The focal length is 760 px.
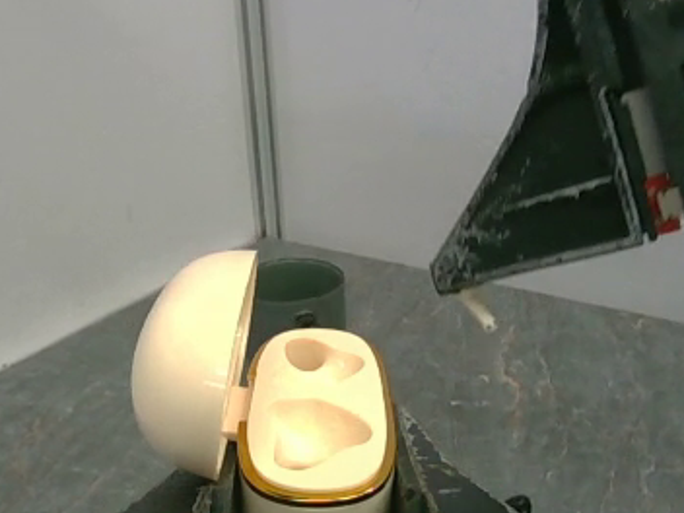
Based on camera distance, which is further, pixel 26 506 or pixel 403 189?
pixel 403 189

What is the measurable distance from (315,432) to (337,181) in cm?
84.3

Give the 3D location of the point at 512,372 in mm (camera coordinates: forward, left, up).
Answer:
(646, -145, -99)

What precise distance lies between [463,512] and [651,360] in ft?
2.031

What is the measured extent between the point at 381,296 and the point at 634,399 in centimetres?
28.7

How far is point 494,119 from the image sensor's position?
2.651ft

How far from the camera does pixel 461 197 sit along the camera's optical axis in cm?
85.6

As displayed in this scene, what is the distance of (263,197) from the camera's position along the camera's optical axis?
39.41 inches

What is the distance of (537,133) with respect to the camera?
277 millimetres

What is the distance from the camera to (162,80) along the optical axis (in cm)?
83.7

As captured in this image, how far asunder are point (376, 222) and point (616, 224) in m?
0.663

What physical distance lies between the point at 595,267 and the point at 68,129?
54.2cm

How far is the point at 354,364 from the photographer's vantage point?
4.96 inches

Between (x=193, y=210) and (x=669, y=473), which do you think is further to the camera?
(x=193, y=210)

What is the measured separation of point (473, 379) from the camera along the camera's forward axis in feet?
2.091

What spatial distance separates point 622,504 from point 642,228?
0.298 m

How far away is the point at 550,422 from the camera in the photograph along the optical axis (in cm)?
57.5

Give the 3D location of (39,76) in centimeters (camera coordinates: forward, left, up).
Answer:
(71.2, 27.8, 16.4)

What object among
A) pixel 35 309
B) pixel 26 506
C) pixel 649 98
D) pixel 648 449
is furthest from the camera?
pixel 35 309

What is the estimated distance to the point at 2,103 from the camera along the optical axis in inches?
26.95

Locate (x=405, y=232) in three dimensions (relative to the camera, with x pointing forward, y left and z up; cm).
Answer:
(90.6, -7.4, 2.7)

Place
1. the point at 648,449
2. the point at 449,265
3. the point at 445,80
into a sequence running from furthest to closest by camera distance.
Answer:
1. the point at 445,80
2. the point at 648,449
3. the point at 449,265

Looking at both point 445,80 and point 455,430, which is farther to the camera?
point 445,80
